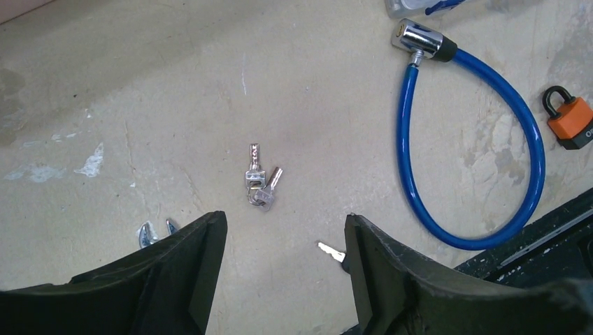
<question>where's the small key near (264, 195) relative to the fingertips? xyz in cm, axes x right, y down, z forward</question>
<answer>[-2.5, -0.2, 12.5]</answer>
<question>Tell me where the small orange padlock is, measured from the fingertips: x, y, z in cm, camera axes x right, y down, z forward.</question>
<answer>[30.4, -8.1, 17.7]</answer>
